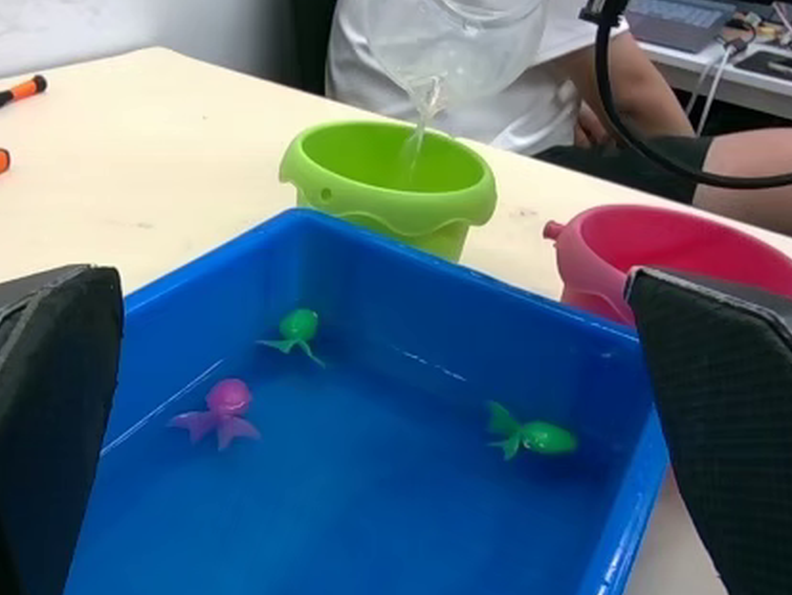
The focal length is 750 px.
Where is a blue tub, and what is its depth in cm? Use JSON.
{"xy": [433, 582], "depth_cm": 25.5}
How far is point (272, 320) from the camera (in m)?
0.352
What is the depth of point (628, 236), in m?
0.373
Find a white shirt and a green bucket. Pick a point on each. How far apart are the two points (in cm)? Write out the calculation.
White shirt: pixel (527, 119), depth ≈ 84.6 cm
Green bucket: pixel (360, 186), depth ≈ 35.5 cm
Gap in the image plane ≈ 27.0 cm
Depth gap = 84.6 - 35.5 = 49.1 cm
Total distance = √(gap in the image plane² + depth gap²) = √(27.0² + 49.1²) = 56.0 cm
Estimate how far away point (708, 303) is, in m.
0.079
